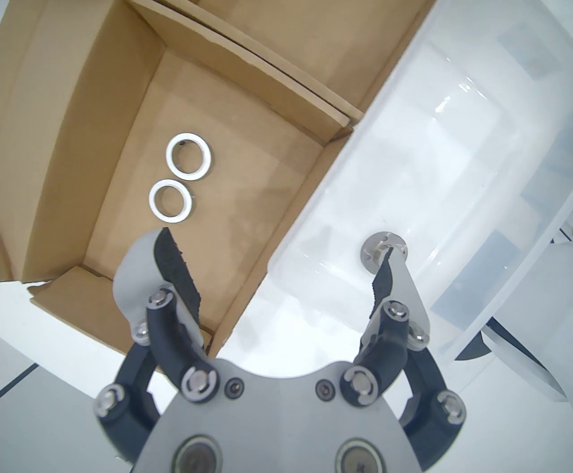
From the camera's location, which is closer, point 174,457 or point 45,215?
point 174,457

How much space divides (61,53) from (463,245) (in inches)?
18.89

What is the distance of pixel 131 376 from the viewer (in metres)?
0.07

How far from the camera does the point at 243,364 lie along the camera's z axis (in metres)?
0.31

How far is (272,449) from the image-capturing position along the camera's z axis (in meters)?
0.05

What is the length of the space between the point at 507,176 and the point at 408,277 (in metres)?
0.28

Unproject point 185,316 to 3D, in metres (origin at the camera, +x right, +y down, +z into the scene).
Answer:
(-0.035, 0.028, 0.078)

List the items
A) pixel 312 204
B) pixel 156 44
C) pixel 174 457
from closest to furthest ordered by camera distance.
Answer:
pixel 174 457 → pixel 312 204 → pixel 156 44

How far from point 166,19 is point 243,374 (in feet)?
0.84

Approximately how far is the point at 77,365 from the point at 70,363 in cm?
1.3

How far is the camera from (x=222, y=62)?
18.9 centimetres

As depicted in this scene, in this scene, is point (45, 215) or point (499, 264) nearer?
point (45, 215)

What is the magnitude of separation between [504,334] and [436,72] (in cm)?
39.5

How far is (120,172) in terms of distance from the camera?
0.814ft

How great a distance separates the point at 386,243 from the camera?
24.7cm

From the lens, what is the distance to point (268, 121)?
0.23 metres

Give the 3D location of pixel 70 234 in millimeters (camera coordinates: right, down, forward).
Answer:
(-249, -6, 240)

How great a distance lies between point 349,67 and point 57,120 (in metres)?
0.29

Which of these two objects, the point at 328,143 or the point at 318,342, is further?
the point at 318,342

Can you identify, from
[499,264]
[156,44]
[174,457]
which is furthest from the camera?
[499,264]

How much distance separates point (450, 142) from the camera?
0.24 m

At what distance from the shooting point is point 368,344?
0.08 metres

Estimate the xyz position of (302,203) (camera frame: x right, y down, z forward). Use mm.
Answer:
(23, -35, 206)
